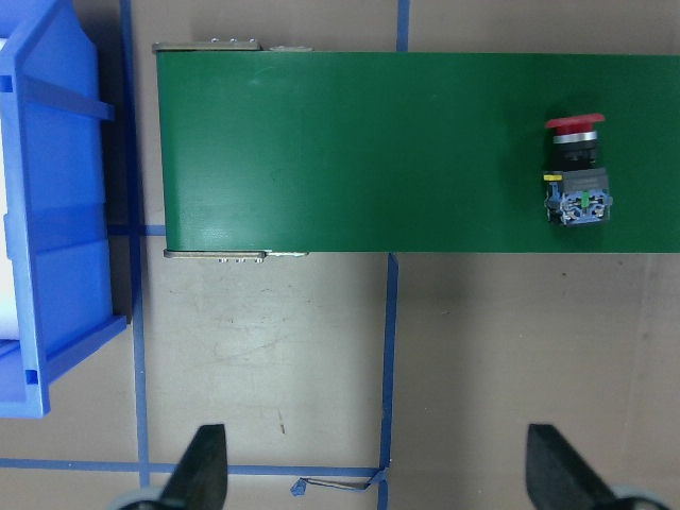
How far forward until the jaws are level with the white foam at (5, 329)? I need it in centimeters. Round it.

27

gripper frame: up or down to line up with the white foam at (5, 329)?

down

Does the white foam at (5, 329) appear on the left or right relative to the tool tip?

left

